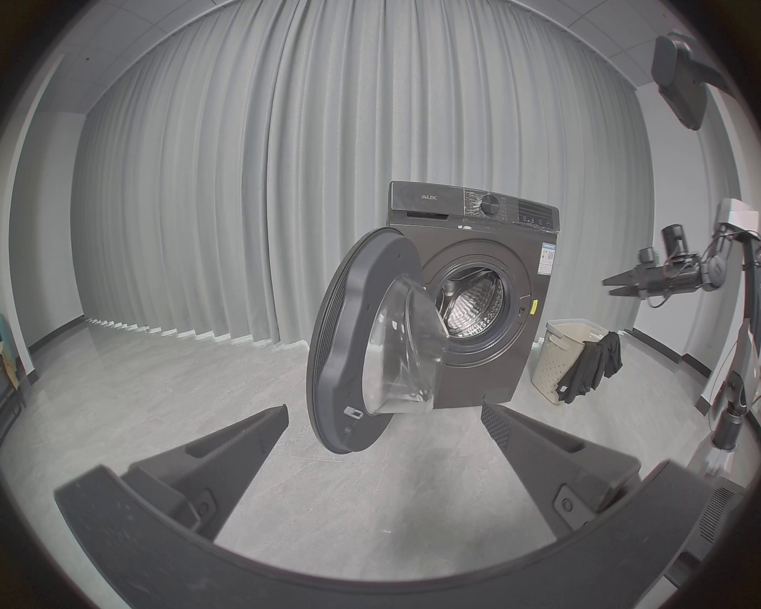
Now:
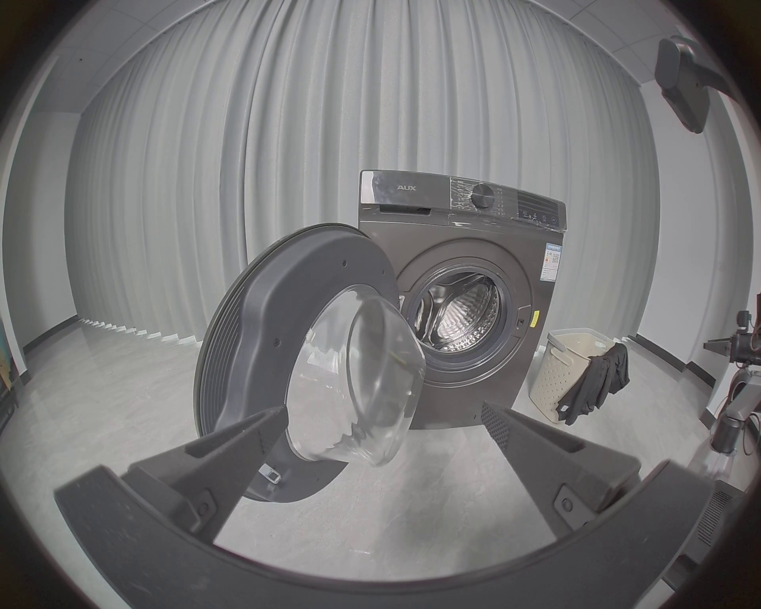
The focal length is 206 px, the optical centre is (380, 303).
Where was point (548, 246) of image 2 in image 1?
[544, 245]
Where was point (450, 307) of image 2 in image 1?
[459, 300]
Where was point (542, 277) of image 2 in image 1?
[539, 271]
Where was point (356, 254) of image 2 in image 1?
[403, 251]
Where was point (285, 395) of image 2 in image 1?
[365, 350]
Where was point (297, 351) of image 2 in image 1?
[374, 318]
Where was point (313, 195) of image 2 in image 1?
[332, 198]
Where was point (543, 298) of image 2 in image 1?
[540, 290]
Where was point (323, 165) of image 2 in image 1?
[342, 171]
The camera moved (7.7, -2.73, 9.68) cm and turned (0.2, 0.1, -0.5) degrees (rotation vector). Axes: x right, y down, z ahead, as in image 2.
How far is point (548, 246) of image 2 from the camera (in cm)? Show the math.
Same point in image 1: (544, 245)
Lens distortion: too large to triangulate
Estimated depth ≈ 47.4 cm
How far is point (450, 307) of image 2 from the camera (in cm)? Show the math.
Same point in image 1: (459, 300)
Lens distortion: small
Without the rotation = (459, 300) rotated by (-0.2, -0.1, 0.5) degrees = (459, 301)
Parallax in x = 459 - 450 = 9 px, too small to triangulate
Estimated depth ≈ 84.0 cm
